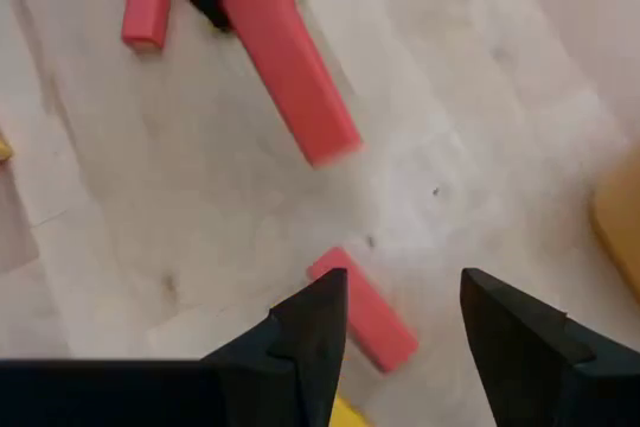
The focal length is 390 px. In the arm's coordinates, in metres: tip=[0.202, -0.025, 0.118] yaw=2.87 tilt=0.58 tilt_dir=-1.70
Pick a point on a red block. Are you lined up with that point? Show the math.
Red block: pixel (363, 308)
Where the gripper would land: (409, 290)
Offset right in the picture ≈ -0.025 m
Offset up in the picture ≈ -0.010 m
Picture right, in the arm's axes = (cos(yaw), sin(yaw)) = (cos(2.87), sin(2.87)) = (-0.963, 0.268)
Picture up, in the arm's axes = (-sin(yaw), cos(yaw)) = (-0.268, -0.963)
Move = offset right × picture right + offset up × picture up = -0.025 × (-0.963, 0.268) + (-0.010) × (-0.268, -0.963) = (0.027, 0.003) m
New position = tip + move = (0.202, -0.025) + (0.027, 0.003) = (0.229, -0.022) m
Distance to move = √(0.027² + 0.003²) = 0.027 m
Lined up (within 0.02 m)? 0.027 ≥ 0.02, so no
